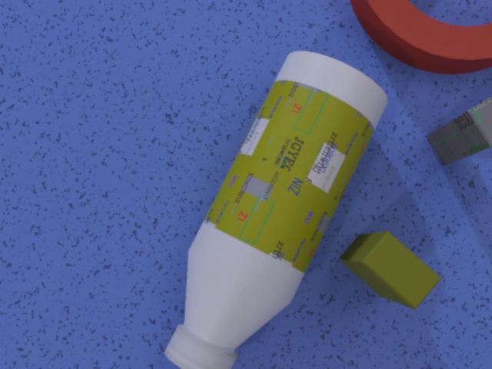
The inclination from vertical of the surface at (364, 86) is 63 deg.
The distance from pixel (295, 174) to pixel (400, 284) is 6 cm.
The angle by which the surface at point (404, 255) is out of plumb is 90 deg.
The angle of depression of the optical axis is 84 deg.
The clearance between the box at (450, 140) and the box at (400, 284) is 5 cm.
